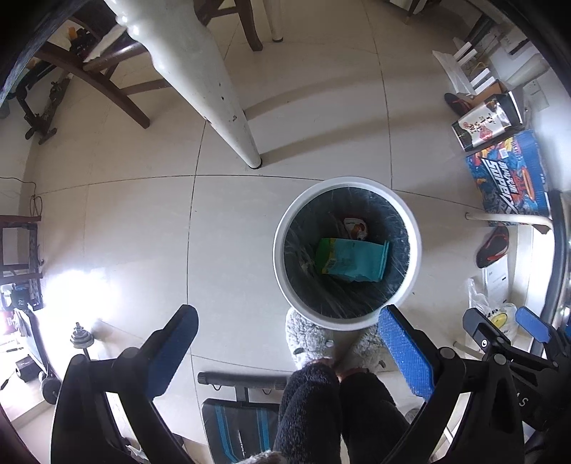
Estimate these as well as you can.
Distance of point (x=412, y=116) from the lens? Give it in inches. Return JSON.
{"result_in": 22.5}
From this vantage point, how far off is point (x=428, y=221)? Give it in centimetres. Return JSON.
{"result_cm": 58.4}
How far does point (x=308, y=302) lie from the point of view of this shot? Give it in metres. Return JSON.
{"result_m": 0.366}
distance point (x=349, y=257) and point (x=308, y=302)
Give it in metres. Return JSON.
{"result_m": 0.149}
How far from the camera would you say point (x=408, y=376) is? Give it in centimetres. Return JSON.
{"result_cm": 7.6}
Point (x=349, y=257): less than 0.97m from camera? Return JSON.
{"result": true}
